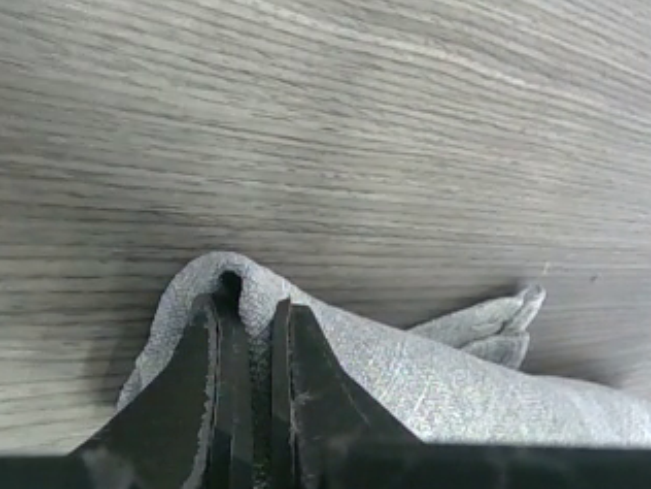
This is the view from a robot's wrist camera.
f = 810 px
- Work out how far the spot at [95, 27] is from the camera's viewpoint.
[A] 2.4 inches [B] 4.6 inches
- [B] 4.6 inches
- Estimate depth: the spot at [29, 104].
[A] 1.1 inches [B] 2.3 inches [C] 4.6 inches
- [C] 4.6 inches
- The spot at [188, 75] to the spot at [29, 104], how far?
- 1.1 inches
